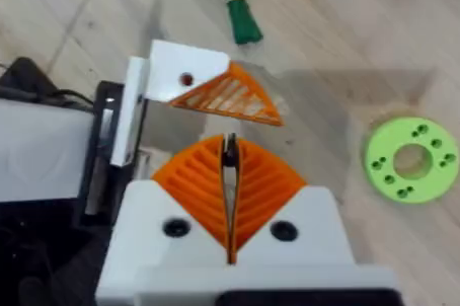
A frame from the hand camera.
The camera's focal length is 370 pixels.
| distance from camera to the small black screw at 283,229 | 12 cm. |
| spatial distance the green holed disc at 411,187 to the small black screw at 283,229 | 32 cm. |
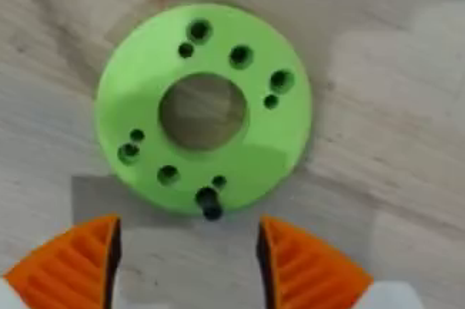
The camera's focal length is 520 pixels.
| distance from camera to the green holed disc | 21 cm. |
